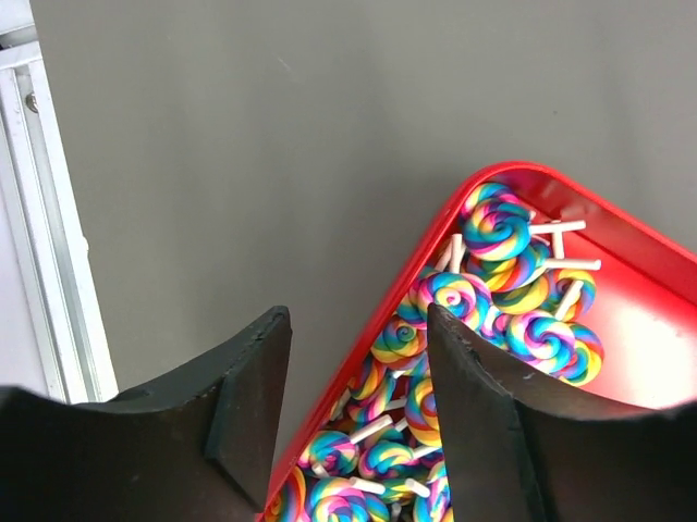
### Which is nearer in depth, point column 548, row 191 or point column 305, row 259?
point column 548, row 191

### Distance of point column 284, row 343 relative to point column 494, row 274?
approx. 8.2 cm

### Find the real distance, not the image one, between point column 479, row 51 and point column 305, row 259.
approx. 11.9 cm

